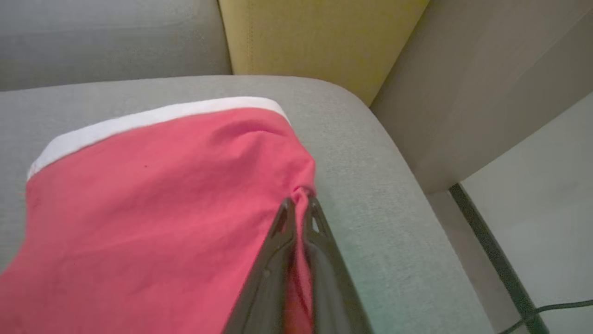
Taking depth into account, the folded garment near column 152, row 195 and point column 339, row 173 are 5.9 inches apart.
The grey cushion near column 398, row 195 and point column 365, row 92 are 12.2 inches apart.
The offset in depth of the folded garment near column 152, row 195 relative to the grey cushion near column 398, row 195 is -2.3 inches.
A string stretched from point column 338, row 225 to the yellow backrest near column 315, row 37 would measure 11.4 inches.
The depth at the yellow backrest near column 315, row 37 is 13.0 inches.
